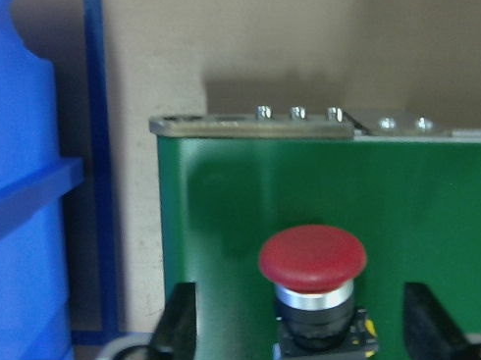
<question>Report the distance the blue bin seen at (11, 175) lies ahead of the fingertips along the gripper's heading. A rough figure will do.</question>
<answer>4 cm forward.</answer>
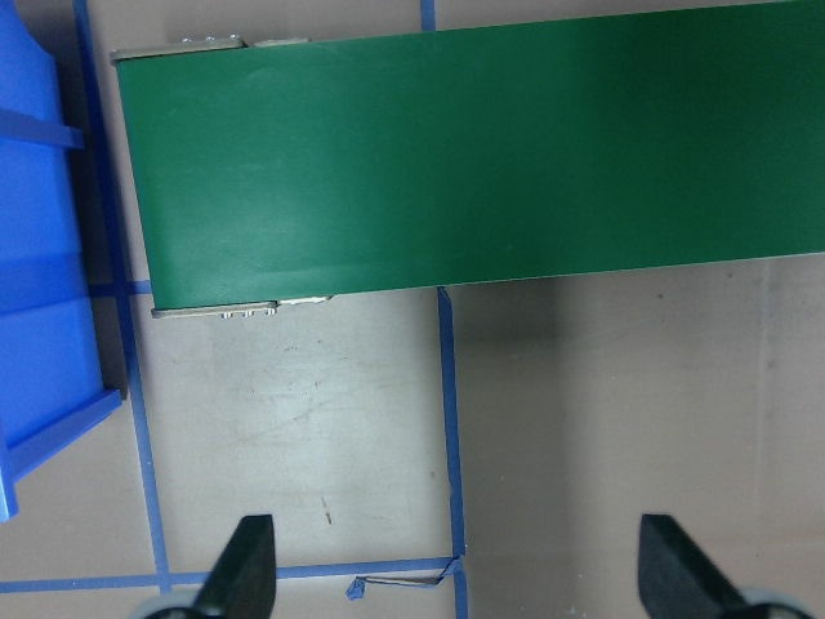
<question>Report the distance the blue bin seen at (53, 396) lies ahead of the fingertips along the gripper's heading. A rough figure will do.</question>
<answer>22 cm forward.</answer>
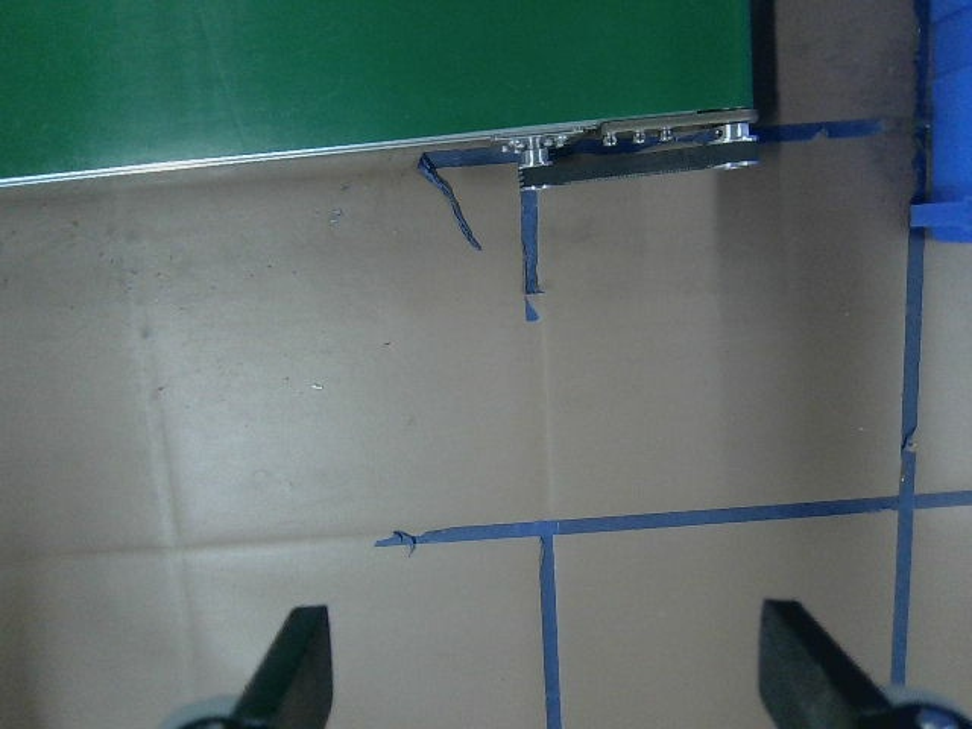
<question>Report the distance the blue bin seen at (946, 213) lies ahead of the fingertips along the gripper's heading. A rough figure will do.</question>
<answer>25 cm forward.</answer>
